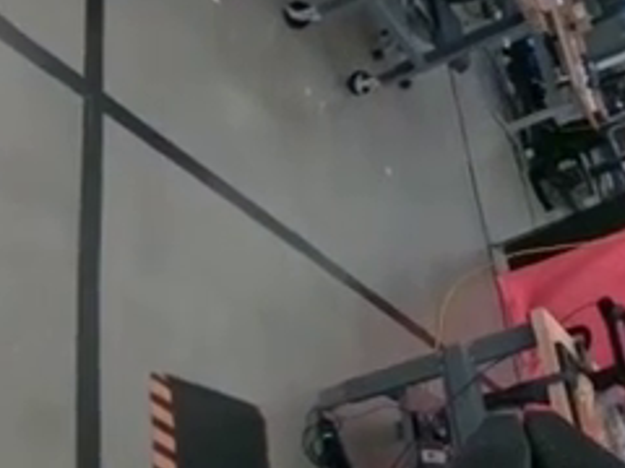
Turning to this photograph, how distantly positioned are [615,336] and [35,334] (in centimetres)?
178.9

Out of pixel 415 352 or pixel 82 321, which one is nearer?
pixel 82 321

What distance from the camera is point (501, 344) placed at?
2.563m

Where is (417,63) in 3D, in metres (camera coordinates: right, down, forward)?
(0.549, -0.860, 4.322)

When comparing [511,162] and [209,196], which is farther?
[511,162]

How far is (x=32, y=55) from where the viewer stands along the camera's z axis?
2.231 m

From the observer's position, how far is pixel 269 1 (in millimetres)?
3682

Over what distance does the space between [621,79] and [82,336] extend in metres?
3.975

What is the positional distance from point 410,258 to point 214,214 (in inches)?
61.52

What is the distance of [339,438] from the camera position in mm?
2815

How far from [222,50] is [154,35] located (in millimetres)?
408

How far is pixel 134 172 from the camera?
2.418 meters

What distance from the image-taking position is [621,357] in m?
2.684

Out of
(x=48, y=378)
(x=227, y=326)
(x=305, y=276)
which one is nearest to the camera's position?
(x=48, y=378)

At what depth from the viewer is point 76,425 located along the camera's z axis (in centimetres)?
188.7

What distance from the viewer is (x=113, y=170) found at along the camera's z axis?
2.341 m

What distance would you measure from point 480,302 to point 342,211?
62.90 inches

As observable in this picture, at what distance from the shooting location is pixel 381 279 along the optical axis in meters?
3.684

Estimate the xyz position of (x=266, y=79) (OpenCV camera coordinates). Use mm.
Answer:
(-161, -594, 3382)

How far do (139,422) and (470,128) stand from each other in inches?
166.25

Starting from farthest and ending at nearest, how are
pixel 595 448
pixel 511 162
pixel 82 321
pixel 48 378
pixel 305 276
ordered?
pixel 511 162, pixel 305 276, pixel 82 321, pixel 48 378, pixel 595 448

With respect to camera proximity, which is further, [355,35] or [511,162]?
[511,162]

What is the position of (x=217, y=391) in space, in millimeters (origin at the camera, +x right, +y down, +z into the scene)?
(-255, 440, 2366)
